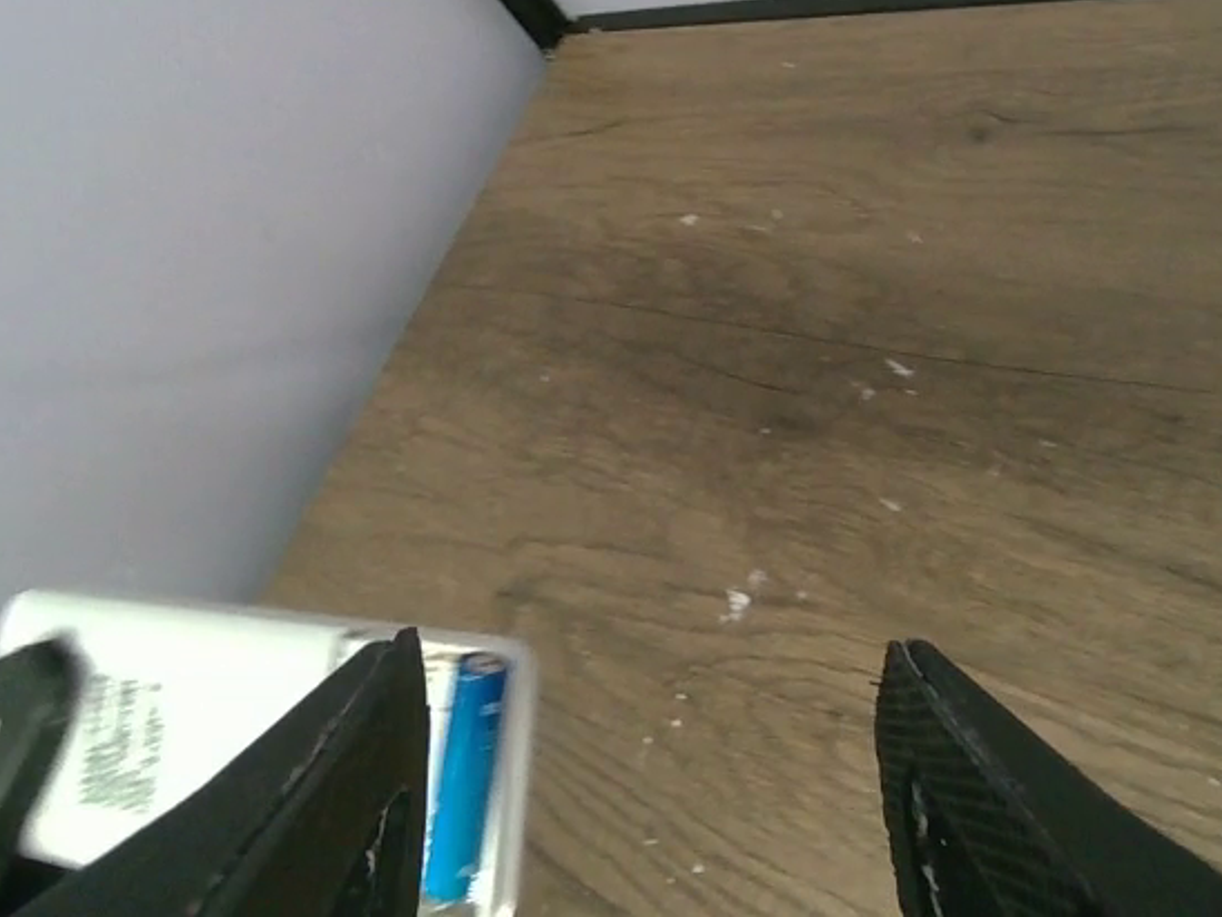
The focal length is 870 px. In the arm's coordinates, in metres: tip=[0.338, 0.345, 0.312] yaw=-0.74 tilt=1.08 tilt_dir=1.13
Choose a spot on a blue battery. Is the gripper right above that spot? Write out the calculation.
Blue battery: at (476, 717)
Spot straight below the gripper: (1075, 859)
Gap right in the picture ≈ -0.062 m
Gap up in the picture ≈ 0.010 m
Picture right, in the arm's axes = (cos(yaw), sin(yaw)) = (cos(-0.74), sin(-0.74)) = (0.738, -0.674)
Picture up, in the arm's axes = (-sin(yaw), cos(yaw)) = (0.674, 0.738)
Move = gap right × picture right + gap up × picture up = -0.062 × (0.738, -0.674) + 0.010 × (0.674, 0.738) = (-0.039, 0.049) m
Goal = tip + move = (0.338, 0.345) + (-0.039, 0.049) = (0.299, 0.394) m
Distance to move = √((-0.039)² + 0.049²) = 0.063 m
Lined up (within 0.02 m)? 0.063 ≥ 0.02, so no
